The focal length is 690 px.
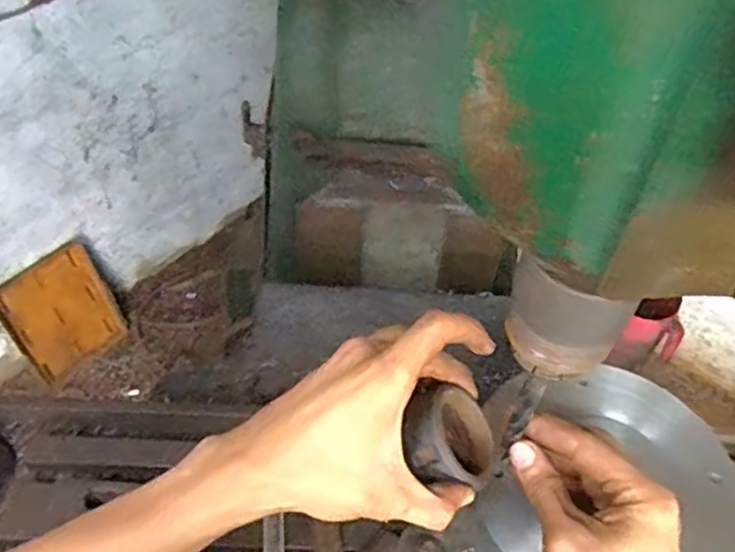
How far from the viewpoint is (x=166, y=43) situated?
1.506 metres

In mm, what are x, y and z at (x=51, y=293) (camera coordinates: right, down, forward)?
(-719, 40, 1572)

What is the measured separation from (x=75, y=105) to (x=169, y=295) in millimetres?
581

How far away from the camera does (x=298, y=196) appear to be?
828 millimetres

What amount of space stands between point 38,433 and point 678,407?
523mm

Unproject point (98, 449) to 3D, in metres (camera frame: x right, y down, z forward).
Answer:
(-0.244, 0.157, 0.630)

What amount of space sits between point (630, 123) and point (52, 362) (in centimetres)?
168.7

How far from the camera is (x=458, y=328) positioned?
14.17 inches

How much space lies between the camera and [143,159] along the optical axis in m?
1.641

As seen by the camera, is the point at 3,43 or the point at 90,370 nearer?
the point at 3,43

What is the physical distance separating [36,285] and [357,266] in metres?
0.993

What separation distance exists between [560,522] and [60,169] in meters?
1.393

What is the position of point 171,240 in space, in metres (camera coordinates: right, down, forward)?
(-0.521, -0.094, 1.835)

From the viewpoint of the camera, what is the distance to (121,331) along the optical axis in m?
1.723

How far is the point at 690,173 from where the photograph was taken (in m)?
0.159

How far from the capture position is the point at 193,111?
1681 mm

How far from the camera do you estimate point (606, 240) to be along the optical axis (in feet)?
0.592

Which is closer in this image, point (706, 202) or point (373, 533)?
point (706, 202)

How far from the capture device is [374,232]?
2.759 feet

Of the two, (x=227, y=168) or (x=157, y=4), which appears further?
(x=227, y=168)

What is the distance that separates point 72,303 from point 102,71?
54.1 centimetres

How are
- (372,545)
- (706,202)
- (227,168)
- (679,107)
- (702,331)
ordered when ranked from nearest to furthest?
(679,107), (706,202), (372,545), (702,331), (227,168)

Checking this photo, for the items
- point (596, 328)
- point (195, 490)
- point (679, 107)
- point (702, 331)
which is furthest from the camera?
point (702, 331)
